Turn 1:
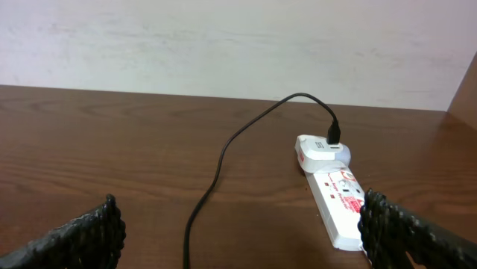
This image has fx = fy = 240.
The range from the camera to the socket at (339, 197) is 0.299 m.
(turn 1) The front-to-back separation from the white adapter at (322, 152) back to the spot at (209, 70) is 0.255 m.
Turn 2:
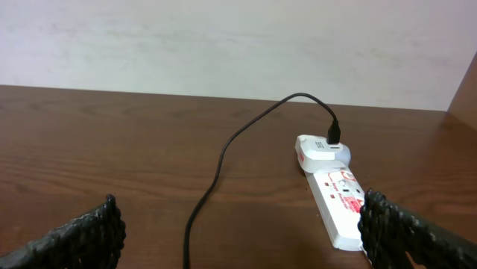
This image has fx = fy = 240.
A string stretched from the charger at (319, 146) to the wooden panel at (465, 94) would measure 0.511 m.
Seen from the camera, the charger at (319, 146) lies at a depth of 0.339 m.
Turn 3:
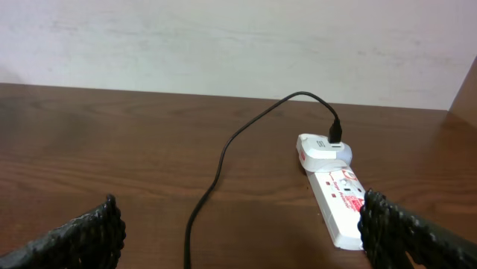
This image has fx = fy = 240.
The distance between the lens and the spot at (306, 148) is 0.338 m.
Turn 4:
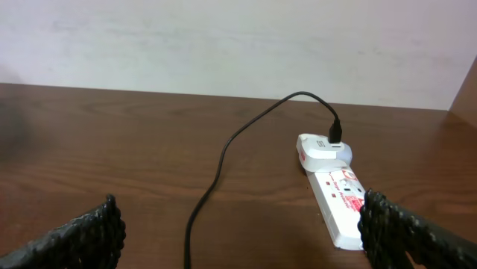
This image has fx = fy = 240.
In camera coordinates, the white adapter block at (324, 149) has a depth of 0.332 m.
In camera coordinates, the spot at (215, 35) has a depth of 0.546 m.
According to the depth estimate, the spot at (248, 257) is 0.251 m from the camera.
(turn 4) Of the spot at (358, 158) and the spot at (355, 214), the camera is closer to the spot at (355, 214).
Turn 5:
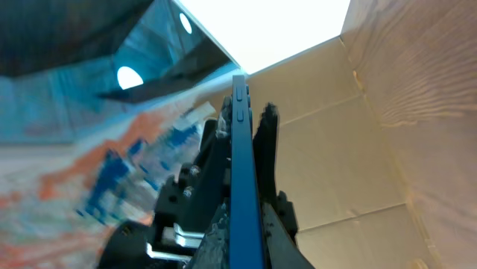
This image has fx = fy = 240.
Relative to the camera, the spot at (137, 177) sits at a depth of 1.104 m.
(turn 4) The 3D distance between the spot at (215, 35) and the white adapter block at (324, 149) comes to 0.365 m.
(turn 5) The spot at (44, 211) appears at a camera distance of 1.264 m.
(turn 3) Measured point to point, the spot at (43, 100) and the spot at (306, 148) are 0.579 m apart.
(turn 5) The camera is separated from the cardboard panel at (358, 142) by 0.826 m.
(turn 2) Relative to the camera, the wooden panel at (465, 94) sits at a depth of 0.580 m.
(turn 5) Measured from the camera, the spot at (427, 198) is 0.627 m away.
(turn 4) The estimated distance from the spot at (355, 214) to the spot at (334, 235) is 0.035 m.
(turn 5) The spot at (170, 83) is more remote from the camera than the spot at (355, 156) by 0.182 m.
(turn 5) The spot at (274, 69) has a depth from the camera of 0.917 m.
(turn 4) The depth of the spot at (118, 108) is 0.525 m.
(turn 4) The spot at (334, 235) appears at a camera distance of 0.268 m.
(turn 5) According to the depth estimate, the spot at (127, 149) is 1.117 m from the camera.
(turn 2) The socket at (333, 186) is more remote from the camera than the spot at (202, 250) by 0.058 m.
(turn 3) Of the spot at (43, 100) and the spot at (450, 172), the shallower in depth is the spot at (450, 172).
